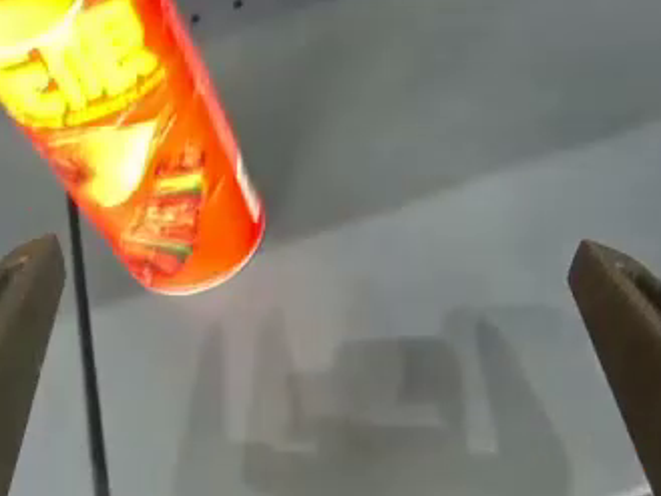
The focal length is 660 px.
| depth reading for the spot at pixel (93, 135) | 7.9 inches |
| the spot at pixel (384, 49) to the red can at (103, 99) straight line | 7.5 inches |
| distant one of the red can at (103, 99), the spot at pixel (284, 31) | the spot at pixel (284, 31) |
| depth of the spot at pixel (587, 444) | 8.8 inches |
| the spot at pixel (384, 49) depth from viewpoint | 13.7 inches |
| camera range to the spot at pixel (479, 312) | 10.1 inches |
